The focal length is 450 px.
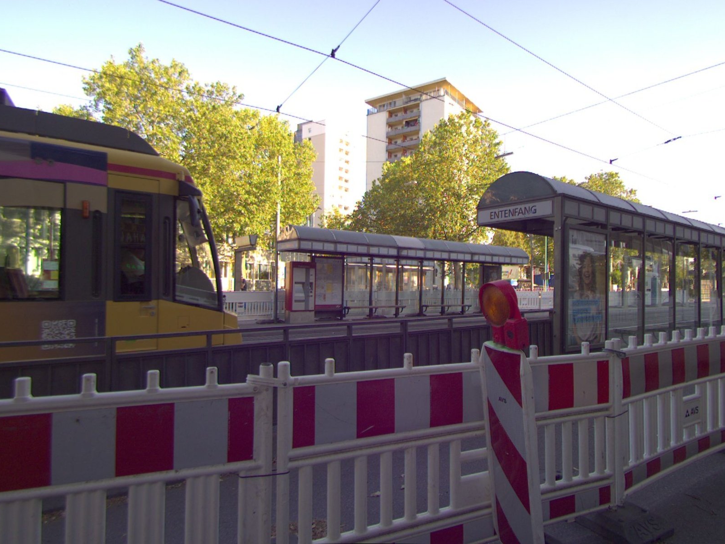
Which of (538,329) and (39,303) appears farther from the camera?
(538,329)

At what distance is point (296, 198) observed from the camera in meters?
39.6

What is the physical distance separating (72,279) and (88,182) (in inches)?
42.7

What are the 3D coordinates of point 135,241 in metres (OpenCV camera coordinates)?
(-3.67, -0.48, 7.31)

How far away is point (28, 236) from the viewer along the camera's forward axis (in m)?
4.85

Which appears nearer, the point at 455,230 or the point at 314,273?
the point at 314,273

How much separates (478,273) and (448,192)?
908 inches

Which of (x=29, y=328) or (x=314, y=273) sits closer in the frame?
(x=29, y=328)

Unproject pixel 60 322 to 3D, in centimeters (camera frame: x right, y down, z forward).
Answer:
(-332, 53, 497)

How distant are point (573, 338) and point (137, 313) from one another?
20.3 feet

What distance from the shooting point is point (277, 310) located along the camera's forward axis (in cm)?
1526

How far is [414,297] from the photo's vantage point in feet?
62.1

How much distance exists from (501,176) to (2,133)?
6655 mm

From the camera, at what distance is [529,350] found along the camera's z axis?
6.33 meters

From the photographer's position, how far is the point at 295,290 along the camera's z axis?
14.7 meters

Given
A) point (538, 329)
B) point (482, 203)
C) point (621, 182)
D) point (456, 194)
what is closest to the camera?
point (538, 329)

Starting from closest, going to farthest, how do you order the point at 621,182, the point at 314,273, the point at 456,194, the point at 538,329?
the point at 538,329
the point at 314,273
the point at 456,194
the point at 621,182

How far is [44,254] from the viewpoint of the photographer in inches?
194

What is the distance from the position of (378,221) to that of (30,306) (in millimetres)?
50567

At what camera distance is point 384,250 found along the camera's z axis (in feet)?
51.3

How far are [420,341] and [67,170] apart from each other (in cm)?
438

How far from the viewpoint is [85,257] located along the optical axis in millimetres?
5201

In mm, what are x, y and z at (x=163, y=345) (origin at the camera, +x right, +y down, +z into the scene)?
(-2522, 902, 5722)
